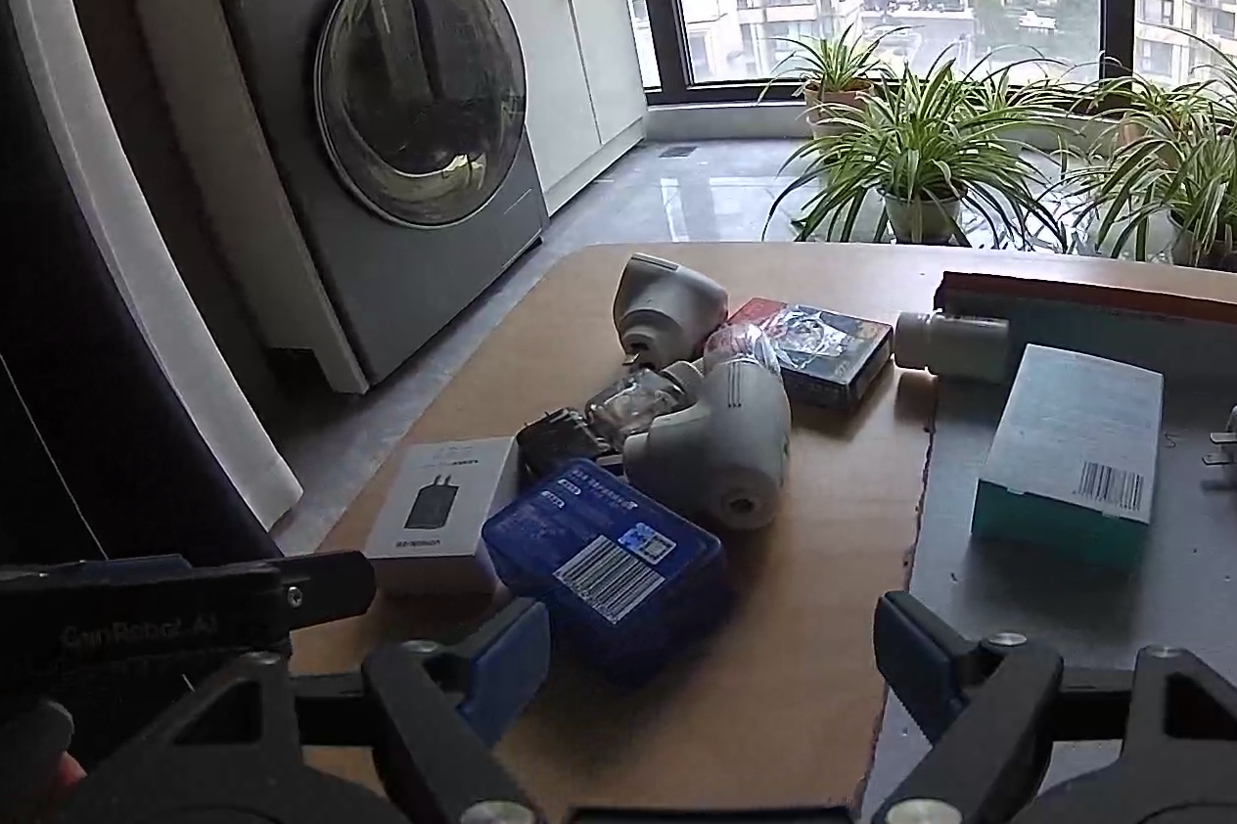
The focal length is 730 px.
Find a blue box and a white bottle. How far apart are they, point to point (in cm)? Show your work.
Blue box: at (609, 566), depth ≈ 25.0 cm
White bottle: at (951, 341), depth ≈ 33.1 cm
Difference in the image plane ≈ 17.3 cm
Depth difference = 33.1 − 25.0 = 8.1 cm
Distance = √(difference in the image plane² + depth difference²) = √(17.3² + 8.1²) = 19.1 cm
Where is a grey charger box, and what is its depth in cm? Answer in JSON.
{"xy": [442, 512], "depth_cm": 29.4}
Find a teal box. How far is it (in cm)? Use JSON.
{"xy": [1069, 458], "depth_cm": 25.5}
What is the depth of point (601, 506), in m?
0.27
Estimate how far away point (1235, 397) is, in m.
0.30
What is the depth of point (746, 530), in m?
0.30
